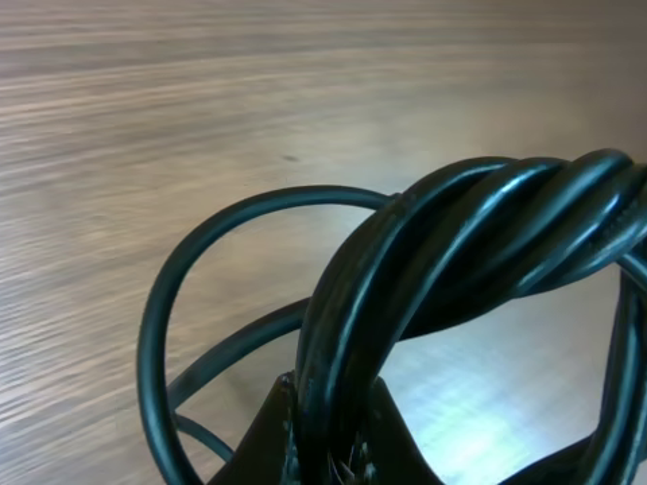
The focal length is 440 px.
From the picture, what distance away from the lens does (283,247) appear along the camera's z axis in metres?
0.264

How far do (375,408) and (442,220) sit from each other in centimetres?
3.5

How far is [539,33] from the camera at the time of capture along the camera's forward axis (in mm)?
399

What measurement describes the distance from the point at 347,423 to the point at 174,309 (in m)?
0.176

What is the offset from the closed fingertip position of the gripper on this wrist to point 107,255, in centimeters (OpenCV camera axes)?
(-10.9, -2.8, 12.4)

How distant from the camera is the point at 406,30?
0.325m

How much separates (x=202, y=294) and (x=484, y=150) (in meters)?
0.248

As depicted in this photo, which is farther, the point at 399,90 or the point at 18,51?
the point at 399,90

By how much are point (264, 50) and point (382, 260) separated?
9.16 inches

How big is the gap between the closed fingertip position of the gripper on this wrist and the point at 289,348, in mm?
168

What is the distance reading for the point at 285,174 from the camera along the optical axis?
26.9 centimetres

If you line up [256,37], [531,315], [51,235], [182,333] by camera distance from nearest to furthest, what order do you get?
[51,235], [182,333], [256,37], [531,315]

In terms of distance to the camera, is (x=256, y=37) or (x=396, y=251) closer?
(x=396, y=251)

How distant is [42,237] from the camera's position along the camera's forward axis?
0.682 ft

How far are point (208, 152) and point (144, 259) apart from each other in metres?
0.069

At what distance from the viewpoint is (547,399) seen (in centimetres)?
36.0

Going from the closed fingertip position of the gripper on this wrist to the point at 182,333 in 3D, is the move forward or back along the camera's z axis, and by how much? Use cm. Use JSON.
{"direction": "forward", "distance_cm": 13.7}

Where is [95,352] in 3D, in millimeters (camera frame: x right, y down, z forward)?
(-111, 53, 213)

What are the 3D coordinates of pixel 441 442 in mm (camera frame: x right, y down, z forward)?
(83, 141, 305)

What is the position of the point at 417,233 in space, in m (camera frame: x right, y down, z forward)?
(0.017, -0.002, 0.079)

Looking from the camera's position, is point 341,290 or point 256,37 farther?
point 256,37

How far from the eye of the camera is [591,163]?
0.082m

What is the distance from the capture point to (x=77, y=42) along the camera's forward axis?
8.75 inches

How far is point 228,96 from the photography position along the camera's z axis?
0.843 feet

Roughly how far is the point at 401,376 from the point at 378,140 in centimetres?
16.2

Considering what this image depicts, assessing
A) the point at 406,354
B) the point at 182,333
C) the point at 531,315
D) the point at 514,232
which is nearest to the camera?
the point at 514,232

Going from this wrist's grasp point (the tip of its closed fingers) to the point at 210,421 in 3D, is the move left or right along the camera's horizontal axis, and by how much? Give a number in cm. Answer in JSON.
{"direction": "left", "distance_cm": 6.1}
